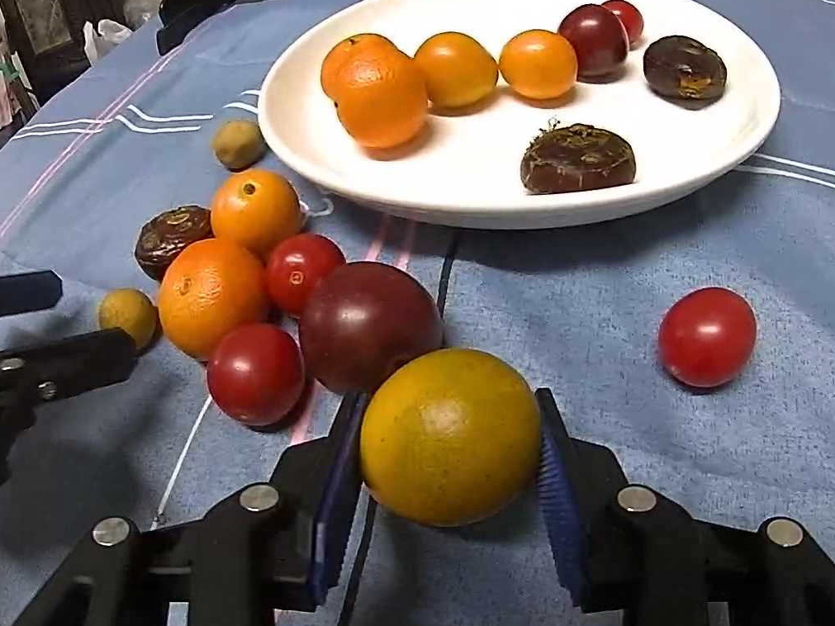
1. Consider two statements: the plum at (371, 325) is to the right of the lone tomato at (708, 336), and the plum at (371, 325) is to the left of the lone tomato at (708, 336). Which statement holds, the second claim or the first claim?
The second claim
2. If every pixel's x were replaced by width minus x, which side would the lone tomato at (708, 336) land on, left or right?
Left
